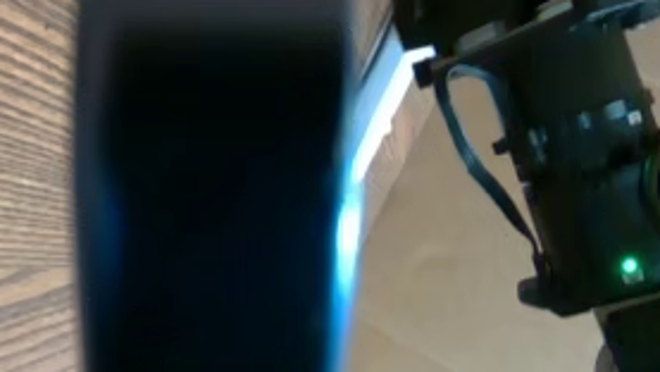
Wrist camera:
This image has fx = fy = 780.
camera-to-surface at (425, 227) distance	0.950 meters.
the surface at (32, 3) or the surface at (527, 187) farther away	The surface at (527, 187).
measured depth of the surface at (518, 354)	0.917 meters.
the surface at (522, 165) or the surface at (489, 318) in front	The surface at (522, 165).
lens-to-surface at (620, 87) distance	0.330 meters.
